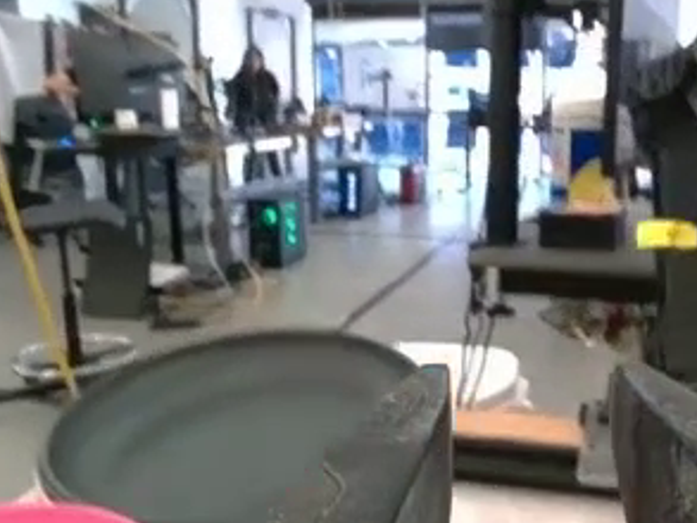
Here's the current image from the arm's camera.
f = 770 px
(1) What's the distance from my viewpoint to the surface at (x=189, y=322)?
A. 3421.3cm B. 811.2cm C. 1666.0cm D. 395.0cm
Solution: D
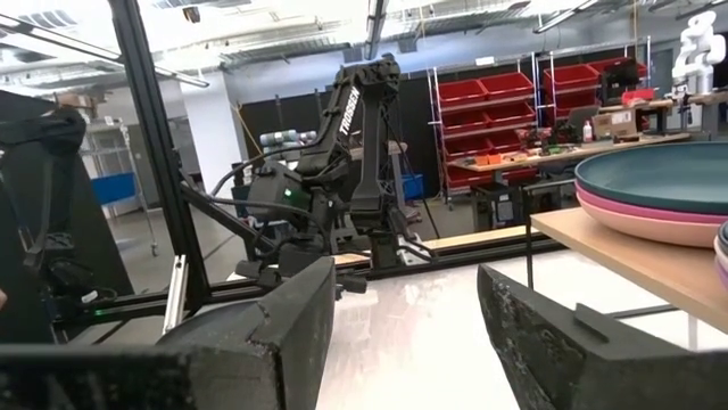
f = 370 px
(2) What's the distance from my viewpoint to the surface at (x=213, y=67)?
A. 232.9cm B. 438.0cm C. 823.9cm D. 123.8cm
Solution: B
